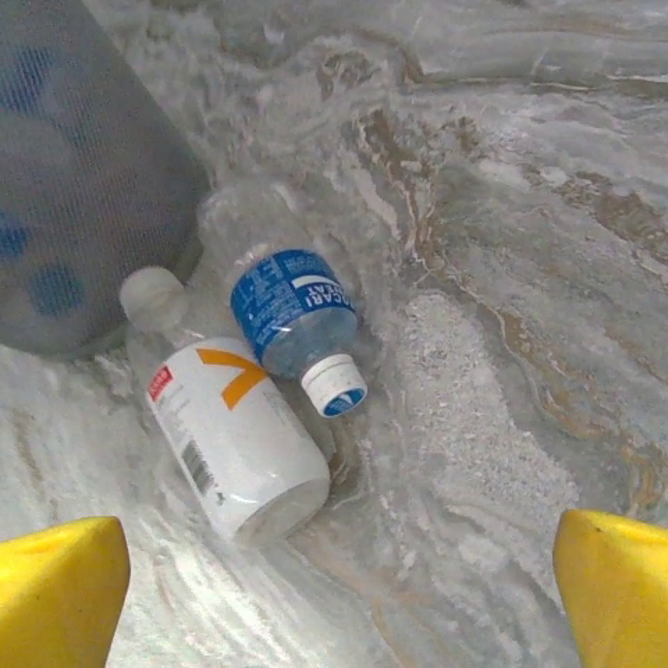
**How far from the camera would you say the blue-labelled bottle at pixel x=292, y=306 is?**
28.8 centimeters.

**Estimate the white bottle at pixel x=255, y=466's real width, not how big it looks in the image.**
6.3 centimeters.

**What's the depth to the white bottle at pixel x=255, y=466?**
25.7 centimeters.

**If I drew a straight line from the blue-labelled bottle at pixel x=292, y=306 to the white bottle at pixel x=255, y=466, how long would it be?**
8.5 centimeters.

